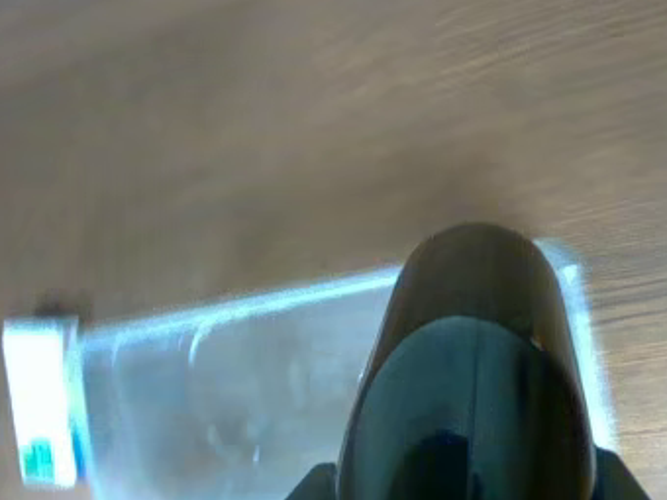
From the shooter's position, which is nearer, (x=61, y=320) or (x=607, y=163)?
(x=607, y=163)

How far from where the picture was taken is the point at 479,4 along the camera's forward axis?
1.314ft

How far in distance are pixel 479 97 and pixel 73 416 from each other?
405 mm

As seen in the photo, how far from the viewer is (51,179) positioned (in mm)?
553

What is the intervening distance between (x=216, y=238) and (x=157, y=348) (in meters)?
0.10

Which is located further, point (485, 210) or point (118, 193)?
point (118, 193)

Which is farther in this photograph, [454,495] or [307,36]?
[307,36]

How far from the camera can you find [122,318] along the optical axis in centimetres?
53.3

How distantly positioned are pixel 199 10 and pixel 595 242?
32.7 centimetres

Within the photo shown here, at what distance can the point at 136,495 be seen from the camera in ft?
1.77

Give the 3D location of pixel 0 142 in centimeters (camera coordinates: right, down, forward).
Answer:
(-27.0, -8.9, 57.2)

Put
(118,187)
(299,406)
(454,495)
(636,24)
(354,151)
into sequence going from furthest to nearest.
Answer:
(118,187)
(299,406)
(354,151)
(636,24)
(454,495)

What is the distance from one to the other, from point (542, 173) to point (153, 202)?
0.29m

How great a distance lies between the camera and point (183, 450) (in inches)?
20.35

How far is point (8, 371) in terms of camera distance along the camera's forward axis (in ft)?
1.80

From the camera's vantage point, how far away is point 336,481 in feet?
0.28

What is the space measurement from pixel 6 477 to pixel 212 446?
8.55 inches

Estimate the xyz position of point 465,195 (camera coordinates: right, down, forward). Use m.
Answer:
(0.088, -0.036, 0.411)

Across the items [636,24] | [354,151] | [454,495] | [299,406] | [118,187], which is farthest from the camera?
[118,187]

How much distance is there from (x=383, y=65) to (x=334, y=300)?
0.17 meters

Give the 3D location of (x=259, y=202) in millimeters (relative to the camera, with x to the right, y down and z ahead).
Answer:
(-51, -34, 475)

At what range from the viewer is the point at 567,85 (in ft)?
1.25

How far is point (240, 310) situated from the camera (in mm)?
487
